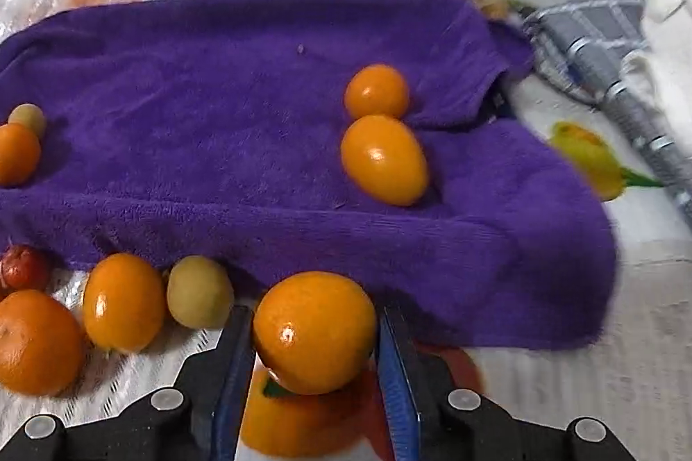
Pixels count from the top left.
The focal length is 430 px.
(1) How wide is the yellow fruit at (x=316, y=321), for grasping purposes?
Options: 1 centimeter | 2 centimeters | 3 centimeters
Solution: 3 centimeters
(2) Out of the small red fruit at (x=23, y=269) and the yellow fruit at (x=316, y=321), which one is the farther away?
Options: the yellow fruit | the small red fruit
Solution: the small red fruit
